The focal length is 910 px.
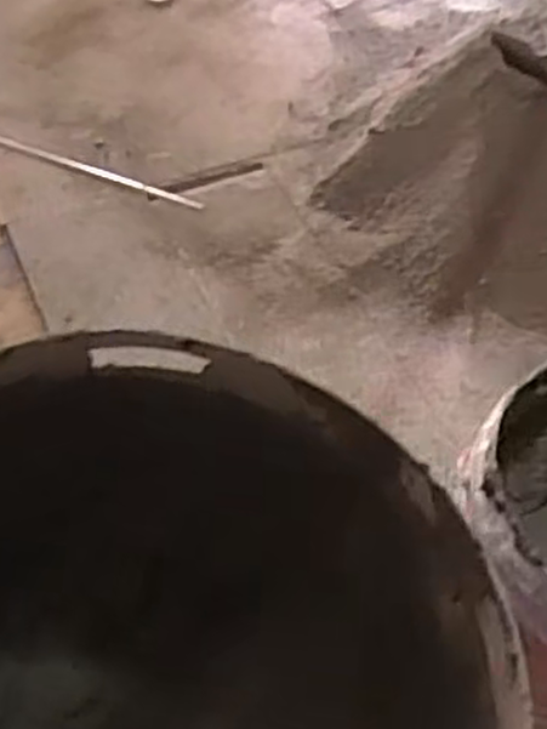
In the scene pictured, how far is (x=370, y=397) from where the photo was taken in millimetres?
1282

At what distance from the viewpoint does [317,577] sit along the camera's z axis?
103.7cm

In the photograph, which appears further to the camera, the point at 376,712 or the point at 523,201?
the point at 523,201

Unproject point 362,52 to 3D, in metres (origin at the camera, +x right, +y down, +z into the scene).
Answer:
(0.164, -0.583, 1.711)

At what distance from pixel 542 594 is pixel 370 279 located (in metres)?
0.695

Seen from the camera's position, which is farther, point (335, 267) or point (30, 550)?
point (335, 267)

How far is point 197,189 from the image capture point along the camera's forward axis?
146.8 cm

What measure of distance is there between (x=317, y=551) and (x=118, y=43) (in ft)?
3.532

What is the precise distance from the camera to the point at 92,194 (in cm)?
143.3

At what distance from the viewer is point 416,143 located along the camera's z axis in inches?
57.07

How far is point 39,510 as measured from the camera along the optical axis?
3.178 feet

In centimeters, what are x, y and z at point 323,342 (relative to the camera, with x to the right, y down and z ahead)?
(7.0, -3.2, 131.7)

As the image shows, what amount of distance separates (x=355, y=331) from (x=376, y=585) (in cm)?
42.0

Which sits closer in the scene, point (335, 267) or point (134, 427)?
point (134, 427)

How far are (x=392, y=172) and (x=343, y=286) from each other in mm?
220

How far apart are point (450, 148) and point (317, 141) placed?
242mm

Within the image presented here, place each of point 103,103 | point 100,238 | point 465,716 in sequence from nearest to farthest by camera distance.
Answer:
point 465,716 → point 100,238 → point 103,103

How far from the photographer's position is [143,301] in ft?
4.393

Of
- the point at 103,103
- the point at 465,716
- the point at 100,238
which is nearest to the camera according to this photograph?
the point at 465,716

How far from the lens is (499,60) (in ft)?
4.689

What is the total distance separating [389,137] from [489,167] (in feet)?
0.532

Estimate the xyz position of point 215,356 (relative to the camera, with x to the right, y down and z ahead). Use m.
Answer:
(-0.051, -0.007, 0.786)

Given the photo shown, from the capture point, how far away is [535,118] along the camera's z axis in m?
1.418
